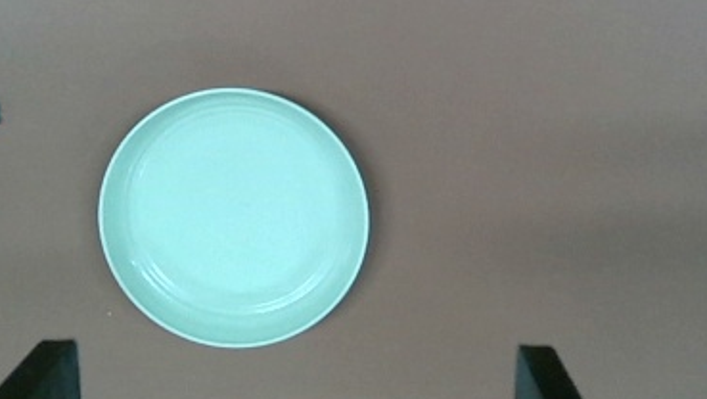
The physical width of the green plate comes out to 200 millimeters.
